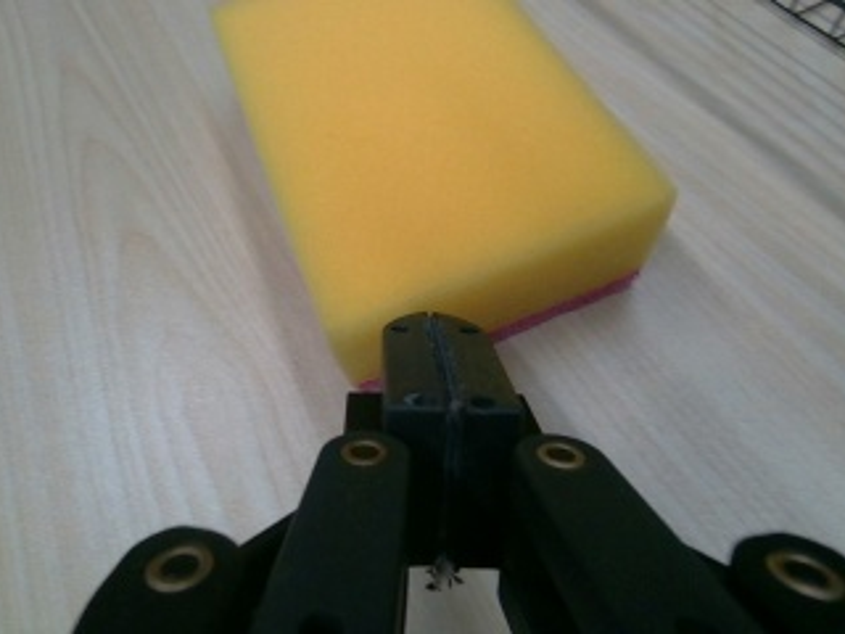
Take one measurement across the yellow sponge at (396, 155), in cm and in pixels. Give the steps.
Actual size ~ 6.7 cm
Opposite edges: (277, 198), (583, 90)
Size in the image = sqrt((583 - 277)**2 + (198 - 90)**2) = 324 px
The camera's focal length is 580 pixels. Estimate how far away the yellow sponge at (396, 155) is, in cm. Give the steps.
Depth = focal length * actual size / size in the image = 580 * 6.7 / 324 = 12.0 cm
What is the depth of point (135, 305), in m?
0.151
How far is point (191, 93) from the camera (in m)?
0.183
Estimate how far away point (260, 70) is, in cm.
13.7
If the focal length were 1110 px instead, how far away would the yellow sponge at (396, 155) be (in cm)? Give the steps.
Depth = focal length * actual size / size in the image = 1110 * 6.7 / 324 = 23.0 cm
